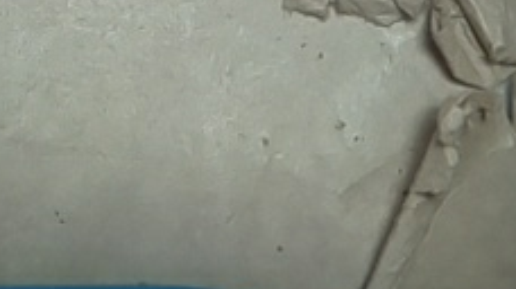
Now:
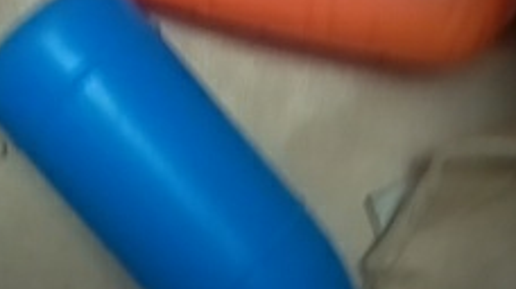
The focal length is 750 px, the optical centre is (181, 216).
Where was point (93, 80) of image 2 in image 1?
moved
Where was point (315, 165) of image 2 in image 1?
out of view
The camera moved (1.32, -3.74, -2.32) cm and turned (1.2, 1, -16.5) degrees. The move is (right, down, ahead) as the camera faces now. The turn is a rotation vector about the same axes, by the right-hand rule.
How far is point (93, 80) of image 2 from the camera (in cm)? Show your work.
Same point in image 1: it moved, so can't triangulate
Depth by eye ≈ 12.3 cm
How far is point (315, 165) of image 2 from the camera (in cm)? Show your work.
Same point in image 1: out of view, so can't triangulate
Depth by eye ≈ 14.8 cm
